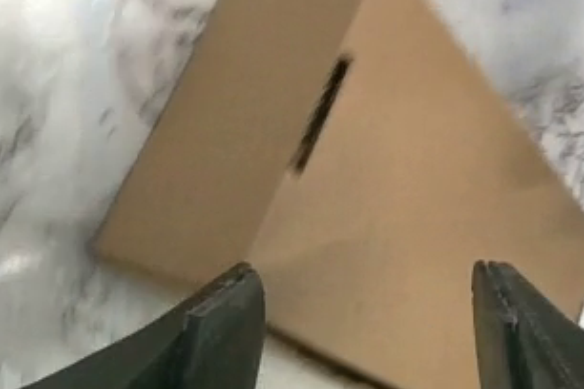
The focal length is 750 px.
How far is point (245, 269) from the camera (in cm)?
13.7
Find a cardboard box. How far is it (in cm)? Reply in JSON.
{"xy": [331, 147], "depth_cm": 17.0}
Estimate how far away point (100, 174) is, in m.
0.183
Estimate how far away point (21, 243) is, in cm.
17.0
